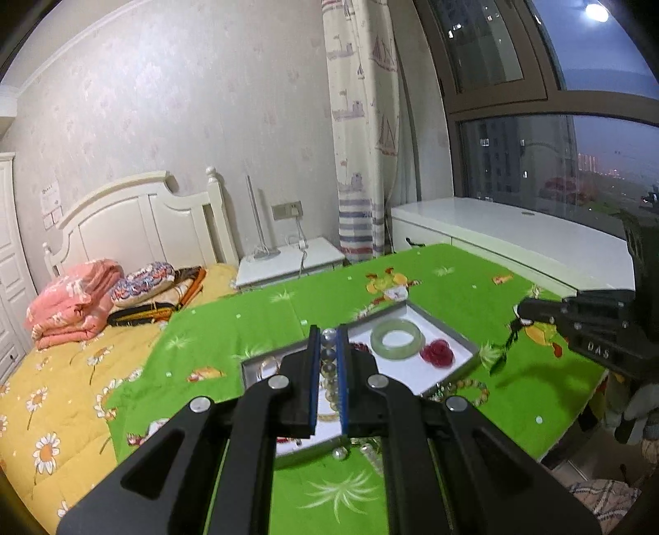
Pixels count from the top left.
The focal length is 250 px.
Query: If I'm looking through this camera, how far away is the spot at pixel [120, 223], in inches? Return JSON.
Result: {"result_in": 45}
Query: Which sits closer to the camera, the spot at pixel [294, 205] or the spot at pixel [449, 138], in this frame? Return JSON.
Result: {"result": "spot at pixel [449, 138]"}
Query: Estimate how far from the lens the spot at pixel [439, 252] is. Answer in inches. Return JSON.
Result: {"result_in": 26}
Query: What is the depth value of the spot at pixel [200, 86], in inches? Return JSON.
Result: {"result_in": 41}
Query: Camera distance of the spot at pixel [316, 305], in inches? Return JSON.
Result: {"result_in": 20}
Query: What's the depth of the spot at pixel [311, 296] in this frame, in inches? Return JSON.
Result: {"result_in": 22}
